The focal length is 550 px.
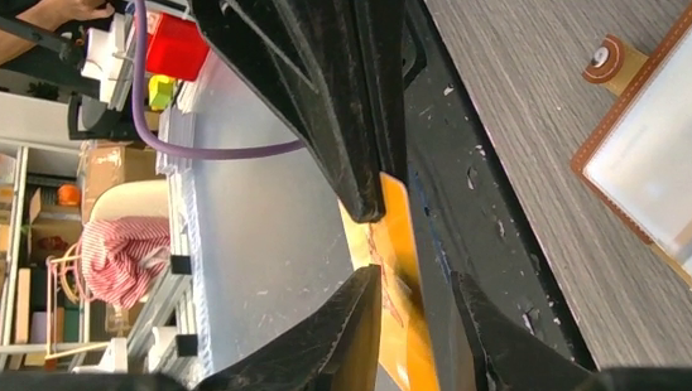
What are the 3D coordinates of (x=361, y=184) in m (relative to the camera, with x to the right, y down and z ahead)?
(0.004, -0.003, 0.137)

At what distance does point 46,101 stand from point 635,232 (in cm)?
461.0

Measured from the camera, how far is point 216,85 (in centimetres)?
77.3

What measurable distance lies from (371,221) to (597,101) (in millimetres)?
173

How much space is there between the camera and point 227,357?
629 millimetres

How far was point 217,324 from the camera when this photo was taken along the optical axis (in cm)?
66.8

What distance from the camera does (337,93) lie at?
12.9 cm

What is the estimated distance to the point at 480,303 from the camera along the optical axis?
10.8 cm

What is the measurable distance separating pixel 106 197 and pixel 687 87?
1684 mm

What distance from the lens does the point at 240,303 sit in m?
0.617

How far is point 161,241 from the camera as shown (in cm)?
168.1

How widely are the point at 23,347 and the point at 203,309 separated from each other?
3.247m

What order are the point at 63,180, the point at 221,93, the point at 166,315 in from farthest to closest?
the point at 63,180, the point at 166,315, the point at 221,93

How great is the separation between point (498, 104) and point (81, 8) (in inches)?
51.59

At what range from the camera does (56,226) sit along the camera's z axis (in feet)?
12.960

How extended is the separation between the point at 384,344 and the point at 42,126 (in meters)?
4.556

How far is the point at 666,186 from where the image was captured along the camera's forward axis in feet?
0.697

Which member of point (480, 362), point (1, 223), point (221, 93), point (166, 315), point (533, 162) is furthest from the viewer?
point (1, 223)

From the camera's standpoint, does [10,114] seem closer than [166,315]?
No

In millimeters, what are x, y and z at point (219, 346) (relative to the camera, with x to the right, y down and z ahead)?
(-145, 176, 654)

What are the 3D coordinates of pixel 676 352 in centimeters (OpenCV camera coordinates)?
(13.8, 6.6, 20.9)

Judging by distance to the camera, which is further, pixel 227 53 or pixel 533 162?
pixel 533 162

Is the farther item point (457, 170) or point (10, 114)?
point (10, 114)
